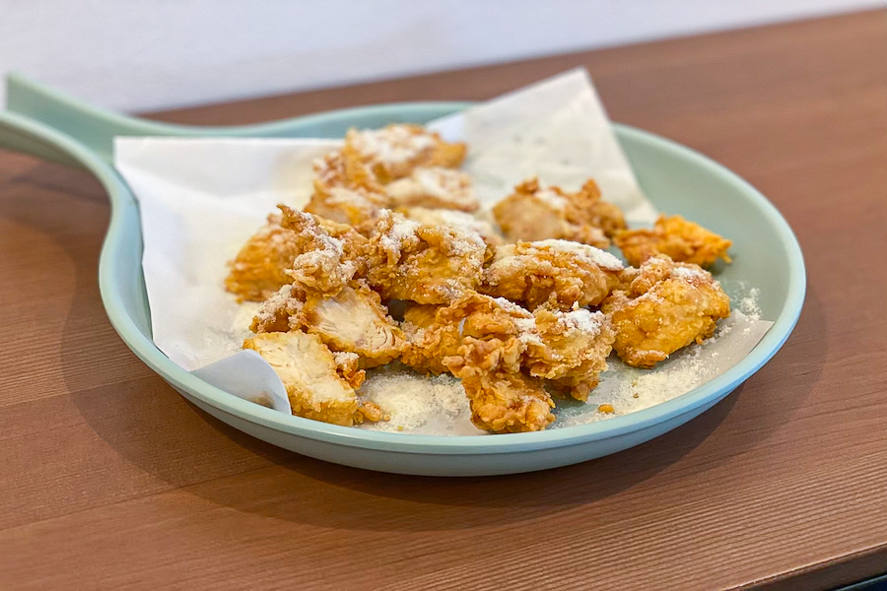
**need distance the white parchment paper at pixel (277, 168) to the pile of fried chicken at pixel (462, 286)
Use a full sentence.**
A straight line from the white parchment paper at pixel (277, 168) to the pile of fried chicken at pixel (462, 286) would be 14.8 cm long.

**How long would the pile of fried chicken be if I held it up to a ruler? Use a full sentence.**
The actual length of the pile of fried chicken is close to 17.7 cm.

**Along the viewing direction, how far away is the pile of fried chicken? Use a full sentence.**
Looking through the camera, the pile of fried chicken is about 43.9 cm away.

